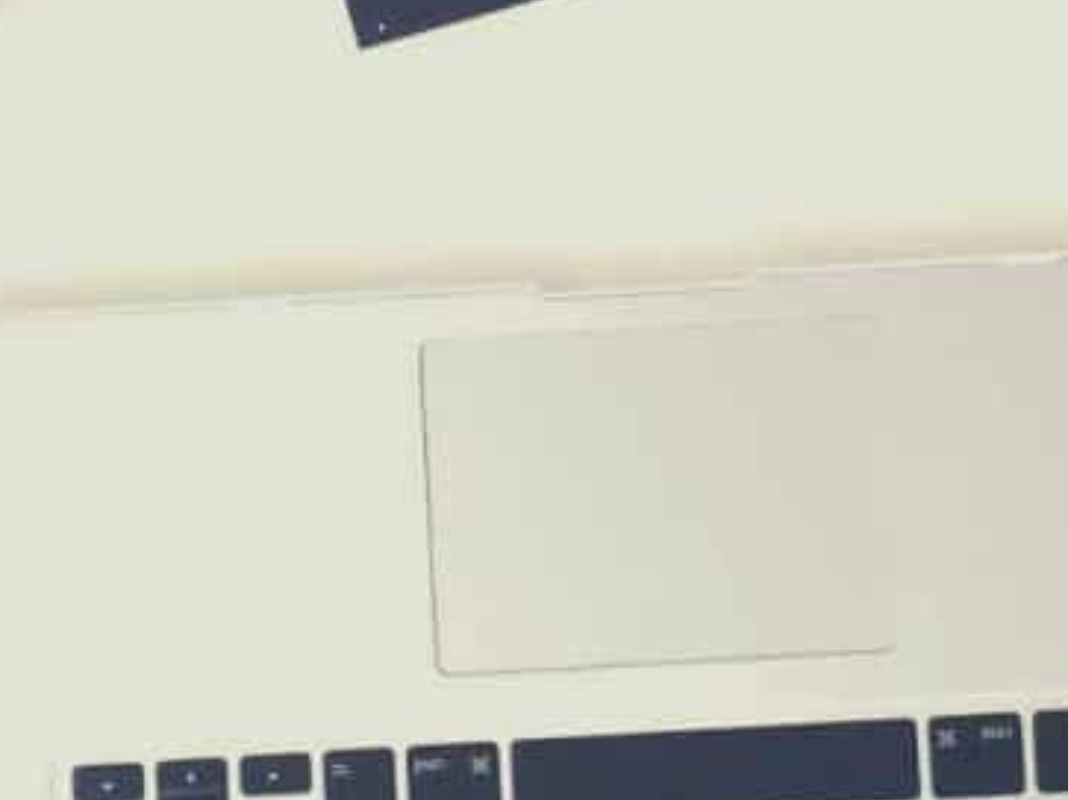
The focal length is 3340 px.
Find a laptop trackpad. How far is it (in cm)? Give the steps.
Pixel: (657, 498)
Edge pixels: (433, 510), (881, 480)
Apparent size = sqrt((881 - 433)**2 + (510 - 480)**2) = 449 px
Real size ~ 9.6 cm
Depth = focal length * real size / apparent size = 3340 * 9.6 / 449 = 71.4 cm
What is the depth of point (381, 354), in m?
0.72
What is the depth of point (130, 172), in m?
0.73
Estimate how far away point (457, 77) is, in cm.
73.0
